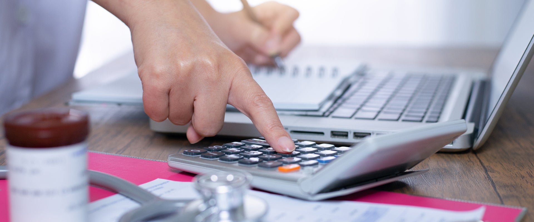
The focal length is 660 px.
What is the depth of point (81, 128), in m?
0.31
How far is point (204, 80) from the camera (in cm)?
46.8
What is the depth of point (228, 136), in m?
0.52
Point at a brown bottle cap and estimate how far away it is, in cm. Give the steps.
Location: (46, 128)
Endpoints: (5, 130), (88, 125)
Size in pixels = sqrt((88 - 5)^2 + (130 - 125)^2) = 83 px
True size ≈ 3.8 cm
Distance from the camera = focal length * true size / size in pixels = 660 * 3.8 / 83 = 30.2 cm
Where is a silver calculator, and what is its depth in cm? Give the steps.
Location: (323, 160)
Endpoints: (172, 166), (464, 130)
Size in pixels = sqrt((464 - 172)^2 + (166 - 130)^2) = 294 px
True size ≈ 17.0 cm
Distance from the camera = focal length * true size / size in pixels = 660 * 17.0 / 294 = 38.2 cm
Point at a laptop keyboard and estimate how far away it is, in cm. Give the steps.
Location: (394, 98)
Endpoints: (325, 113), (448, 92)
Size in pixels = sqrt((448 - 325)^2 + (113 - 92)^2) = 125 px
True size ≈ 11.4 cm
Distance from the camera = focal length * true size / size in pixels = 660 * 11.4 / 125 = 60.2 cm
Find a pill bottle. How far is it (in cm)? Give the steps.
Location: (47, 165)
Endpoints: (46, 108), (48, 220)
Size in pixels = sqrt((48 - 46)^2 + (220 - 108)^2) = 112 px
True size ≈ 5.2 cm
Distance from the camera = focal length * true size / size in pixels = 660 * 5.2 / 112 = 30.6 cm
